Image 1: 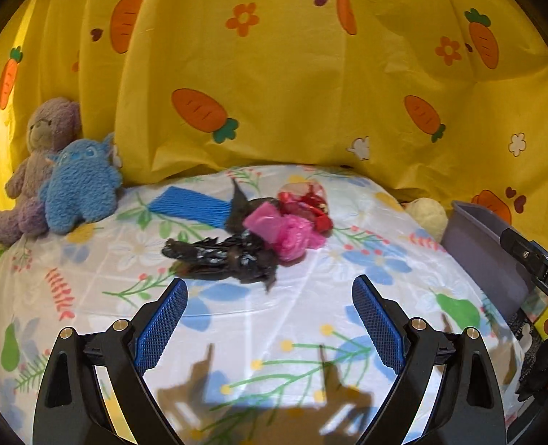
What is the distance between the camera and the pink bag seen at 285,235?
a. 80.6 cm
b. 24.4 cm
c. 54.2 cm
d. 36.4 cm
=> b
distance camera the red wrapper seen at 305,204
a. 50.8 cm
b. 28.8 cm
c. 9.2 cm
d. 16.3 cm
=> b
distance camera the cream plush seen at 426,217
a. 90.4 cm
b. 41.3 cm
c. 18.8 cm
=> b
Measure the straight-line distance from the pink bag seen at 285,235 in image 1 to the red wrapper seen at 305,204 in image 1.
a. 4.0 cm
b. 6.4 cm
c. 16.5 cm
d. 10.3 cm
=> b
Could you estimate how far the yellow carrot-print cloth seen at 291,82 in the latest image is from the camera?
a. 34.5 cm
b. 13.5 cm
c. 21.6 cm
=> a
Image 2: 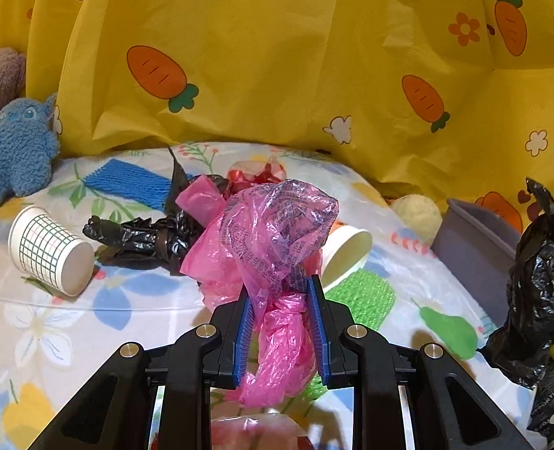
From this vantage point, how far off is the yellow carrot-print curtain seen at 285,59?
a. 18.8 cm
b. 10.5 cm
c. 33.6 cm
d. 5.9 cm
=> c
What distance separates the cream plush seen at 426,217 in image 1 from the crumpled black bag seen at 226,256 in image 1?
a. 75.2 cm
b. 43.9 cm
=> b
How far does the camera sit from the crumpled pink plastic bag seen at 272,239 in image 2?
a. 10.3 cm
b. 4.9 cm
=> a
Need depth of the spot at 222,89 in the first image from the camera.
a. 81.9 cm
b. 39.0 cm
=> b
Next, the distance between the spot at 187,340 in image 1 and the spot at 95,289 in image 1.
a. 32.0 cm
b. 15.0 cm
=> b
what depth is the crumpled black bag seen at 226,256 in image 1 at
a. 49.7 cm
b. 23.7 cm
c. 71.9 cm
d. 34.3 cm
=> b
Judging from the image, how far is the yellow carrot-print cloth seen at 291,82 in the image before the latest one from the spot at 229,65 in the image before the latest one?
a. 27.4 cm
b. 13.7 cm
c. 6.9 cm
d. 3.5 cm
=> b
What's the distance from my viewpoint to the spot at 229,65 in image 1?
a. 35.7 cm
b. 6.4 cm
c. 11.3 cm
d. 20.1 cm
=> a
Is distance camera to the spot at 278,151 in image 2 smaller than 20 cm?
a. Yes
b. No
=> b
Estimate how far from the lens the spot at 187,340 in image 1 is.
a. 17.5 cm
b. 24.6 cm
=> a
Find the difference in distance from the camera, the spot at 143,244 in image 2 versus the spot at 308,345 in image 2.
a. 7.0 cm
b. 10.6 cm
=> b
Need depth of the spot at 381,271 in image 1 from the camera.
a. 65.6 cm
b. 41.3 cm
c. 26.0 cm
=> c
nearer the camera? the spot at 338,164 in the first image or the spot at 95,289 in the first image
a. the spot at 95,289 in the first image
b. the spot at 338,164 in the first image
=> a
